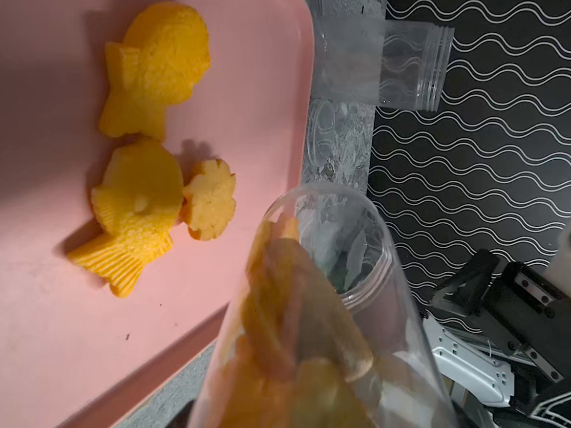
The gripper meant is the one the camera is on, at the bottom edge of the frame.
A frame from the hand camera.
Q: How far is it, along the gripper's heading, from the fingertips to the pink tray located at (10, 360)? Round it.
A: 0.02 metres
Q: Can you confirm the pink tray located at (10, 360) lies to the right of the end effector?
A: No
